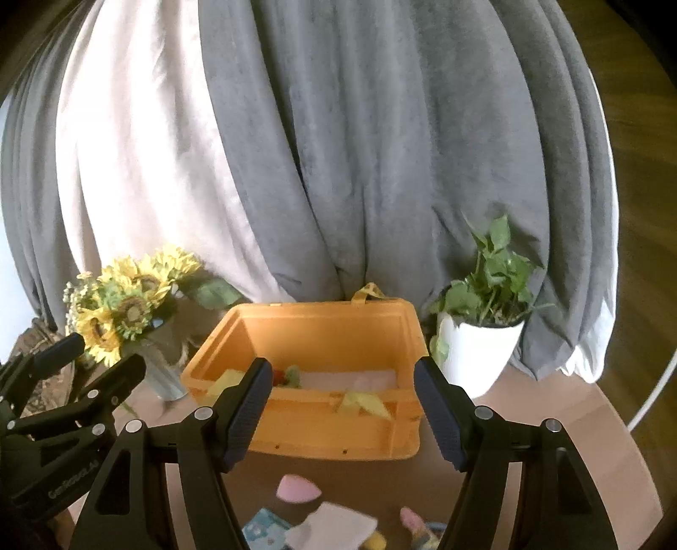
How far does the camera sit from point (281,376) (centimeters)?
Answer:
Approximately 38.5 centimeters.
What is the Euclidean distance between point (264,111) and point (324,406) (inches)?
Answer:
Approximately 15.2 inches.
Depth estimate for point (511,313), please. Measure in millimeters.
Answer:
Approximately 320 millimeters.
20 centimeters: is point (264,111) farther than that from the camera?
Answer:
Yes.
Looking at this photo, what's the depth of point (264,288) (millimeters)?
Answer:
Approximately 499 millimeters.
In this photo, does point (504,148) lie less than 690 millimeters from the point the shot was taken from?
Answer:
Yes.
